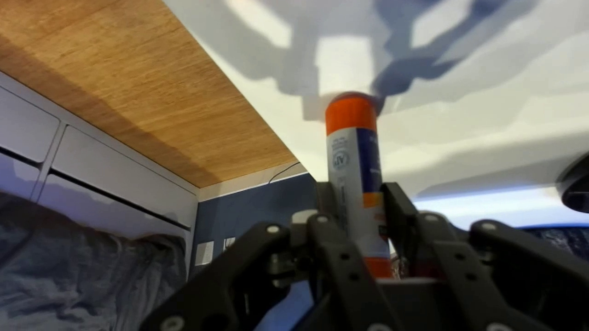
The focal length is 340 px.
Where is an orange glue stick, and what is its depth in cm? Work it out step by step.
Pixel: (355, 174)
Edges: (332, 188), (381, 184)
Span in pixels = sqrt((381 - 332)^2 + (188 - 184)^2) = 49 px
Actual span ≈ 2.3 cm
Depth = focal length * actual span / span in pixels = 340 * 2.3 / 49 = 16.0 cm
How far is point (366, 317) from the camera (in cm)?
7.2
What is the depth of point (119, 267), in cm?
131.0
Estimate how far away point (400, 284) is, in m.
0.10
